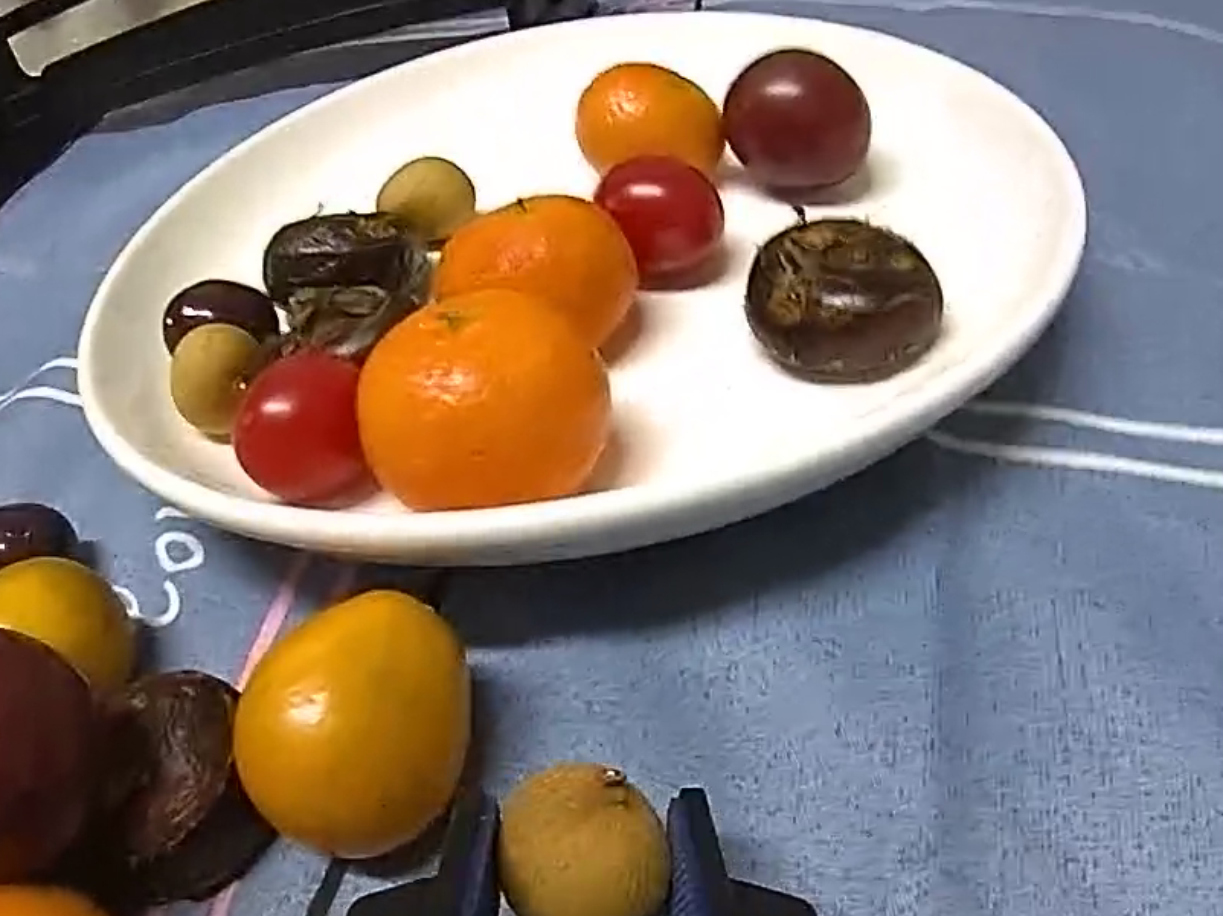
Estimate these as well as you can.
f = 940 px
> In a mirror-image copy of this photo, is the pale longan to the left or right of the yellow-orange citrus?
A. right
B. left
B.
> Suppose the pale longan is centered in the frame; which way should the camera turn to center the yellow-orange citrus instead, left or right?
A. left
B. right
A.
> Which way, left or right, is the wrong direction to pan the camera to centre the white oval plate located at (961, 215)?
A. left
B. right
A.
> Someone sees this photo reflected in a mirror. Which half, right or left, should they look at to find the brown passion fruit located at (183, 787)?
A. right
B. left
A.
